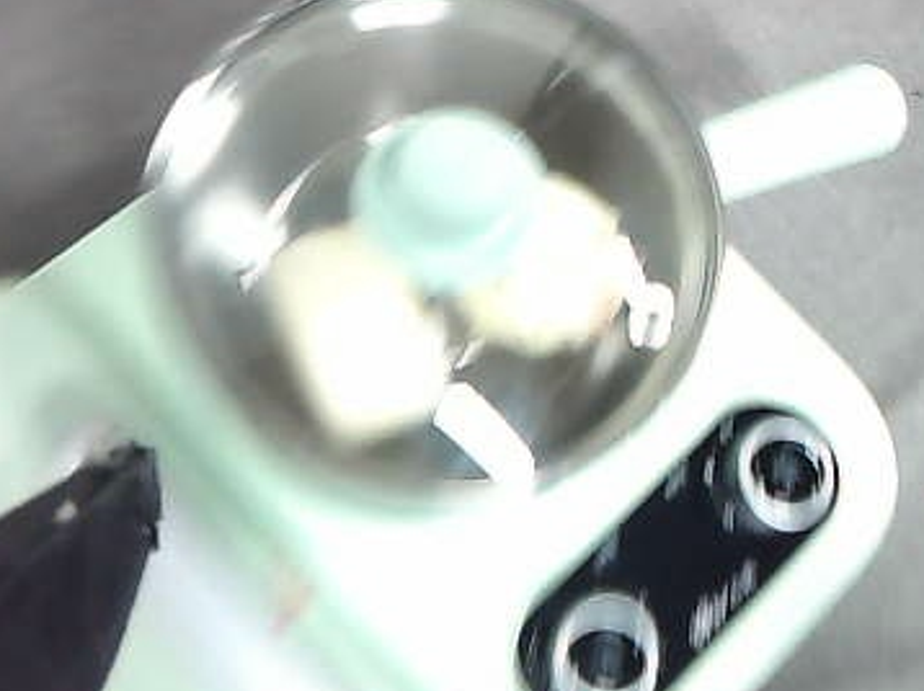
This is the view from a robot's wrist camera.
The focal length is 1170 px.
How far must I translate sideways so my jaws align with the lid seen at (434, 199), in cm? Count right as positive.
Answer: -3.3
Is the lid seen at (434, 199) still farther away than 35 cm along the line the tool tip is pointing? Answer yes or no.
Answer: No
